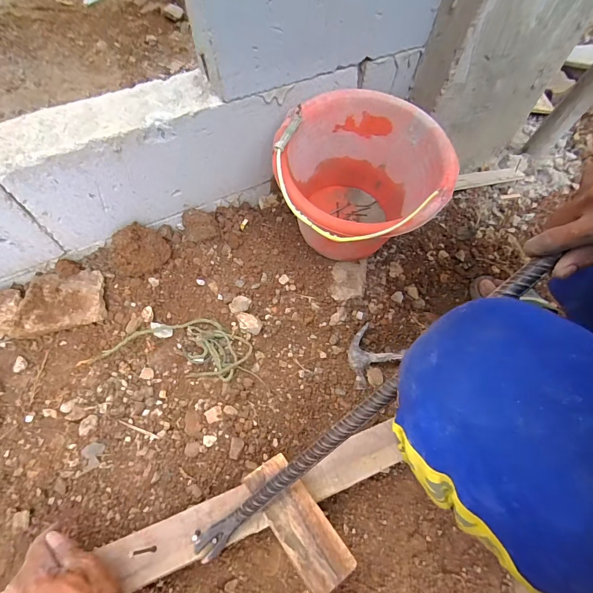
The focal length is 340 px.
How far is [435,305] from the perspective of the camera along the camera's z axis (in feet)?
2.290

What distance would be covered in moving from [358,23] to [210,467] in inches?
28.81

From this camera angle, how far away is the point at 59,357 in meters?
0.588

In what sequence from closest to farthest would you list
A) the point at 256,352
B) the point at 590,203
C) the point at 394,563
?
the point at 590,203, the point at 394,563, the point at 256,352

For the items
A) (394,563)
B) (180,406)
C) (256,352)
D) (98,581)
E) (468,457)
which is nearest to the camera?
(468,457)

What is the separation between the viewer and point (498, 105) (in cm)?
73.7

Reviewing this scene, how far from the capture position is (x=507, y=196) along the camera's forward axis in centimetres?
86.6

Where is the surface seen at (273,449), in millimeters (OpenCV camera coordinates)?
(-34, 229, 510)

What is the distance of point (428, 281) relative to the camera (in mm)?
702

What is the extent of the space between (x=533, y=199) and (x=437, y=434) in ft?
2.960

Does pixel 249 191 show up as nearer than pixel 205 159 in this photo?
No

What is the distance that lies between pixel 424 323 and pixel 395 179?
28.5 cm

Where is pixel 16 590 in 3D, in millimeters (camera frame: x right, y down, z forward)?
(-285, 299, 347)

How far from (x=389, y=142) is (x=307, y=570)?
26.61 inches

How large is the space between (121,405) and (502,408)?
1.792 feet

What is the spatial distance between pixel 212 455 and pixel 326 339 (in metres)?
0.262

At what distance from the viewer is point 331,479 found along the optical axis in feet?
1.485

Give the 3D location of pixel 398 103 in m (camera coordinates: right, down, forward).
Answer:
(0.177, -0.335, 0.593)

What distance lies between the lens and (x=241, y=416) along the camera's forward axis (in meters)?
0.534

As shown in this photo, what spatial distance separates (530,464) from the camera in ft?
0.631

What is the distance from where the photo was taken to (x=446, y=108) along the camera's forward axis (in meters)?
0.679

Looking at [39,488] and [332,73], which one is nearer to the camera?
[39,488]
